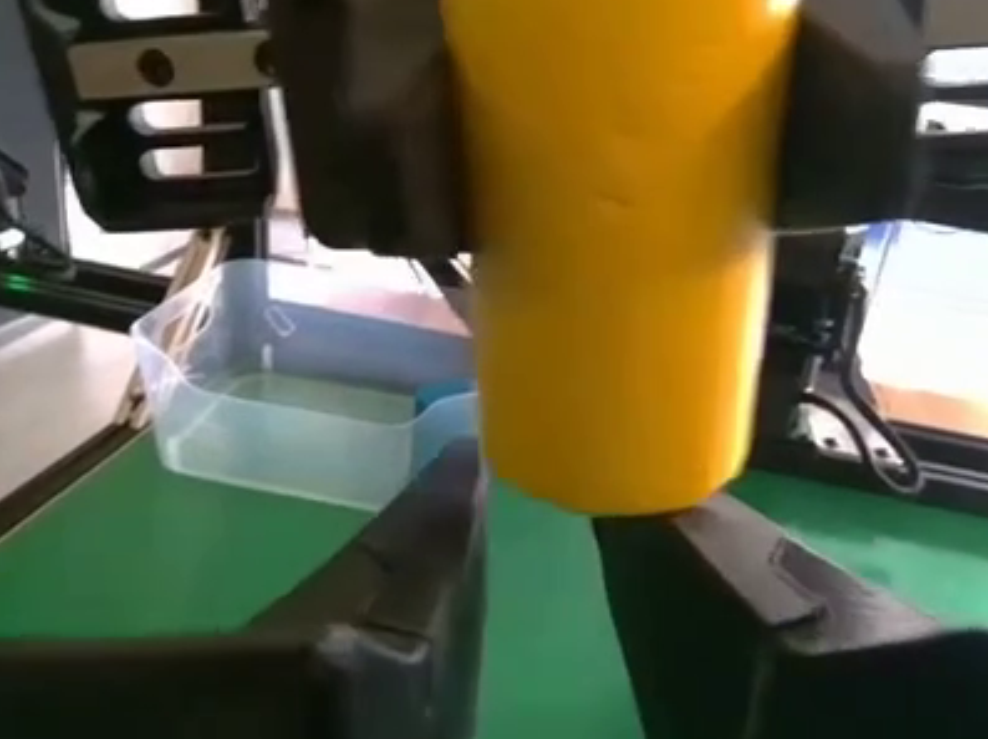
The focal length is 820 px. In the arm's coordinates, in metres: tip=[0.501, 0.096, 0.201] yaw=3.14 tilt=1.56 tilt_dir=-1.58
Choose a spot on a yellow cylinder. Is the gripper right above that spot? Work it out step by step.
Yellow cylinder: at (620, 205)
Where the gripper would land: below the image
Offset right in the image ≈ -0.004 m
Offset up in the image ≈ -0.029 m (measured in the arm's xy plane; from this camera angle, the point appears above the landing spot)
Image right, in the arm's axes = (cos(yaw), sin(yaw)) = (cos(3.14), sin(3.14)) = (-1.000, 0.002)
Image up, in the arm's axes = (-sin(yaw), cos(yaw)) = (-0.002, -1.000)
Move = offset right * image right + offset up * image up = -0.004 * (-1.000, 0.002) + (-0.029) * (-0.002, -1.000) = (0.004, 0.029) m
Goal = tip + move = (0.501, 0.096) + (0.004, 0.029) = (0.505, 0.125) m
Distance to move = sqrt(0.004^2 + 0.029^2) = 0.029 m
Lined up (within 0.02 m)? 0.029 >= 0.02, so no
